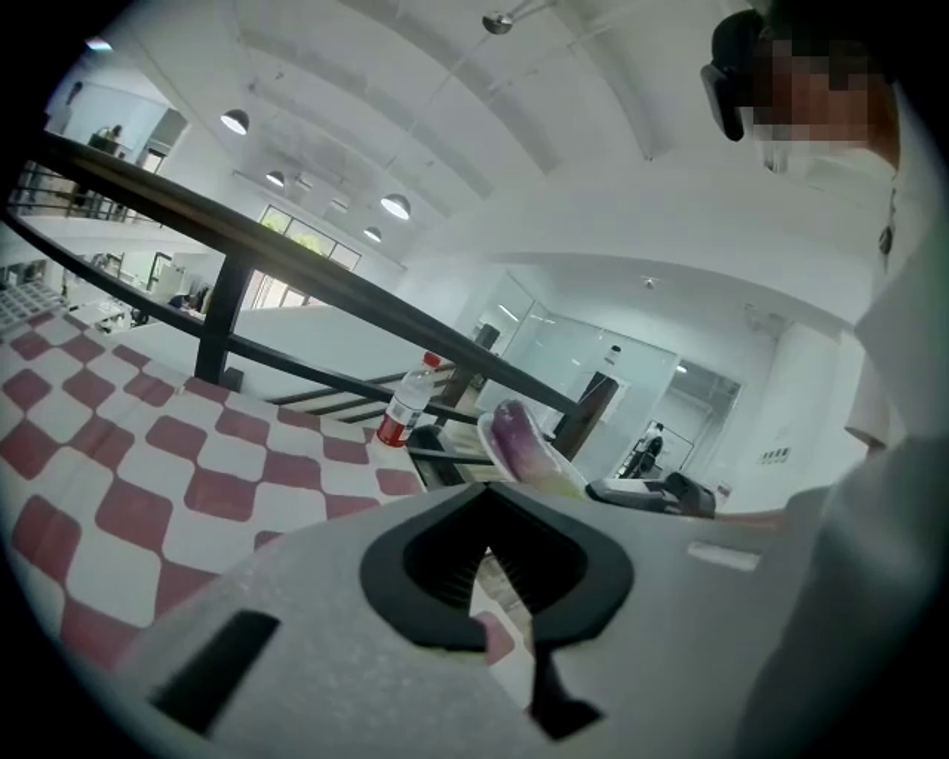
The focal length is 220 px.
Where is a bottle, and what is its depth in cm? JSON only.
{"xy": [417, 389], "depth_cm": 41.6}
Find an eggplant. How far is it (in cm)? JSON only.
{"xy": [528, 454], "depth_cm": 17.8}
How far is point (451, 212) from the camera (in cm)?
434.9
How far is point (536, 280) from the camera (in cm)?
406.4
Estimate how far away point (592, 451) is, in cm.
319.1
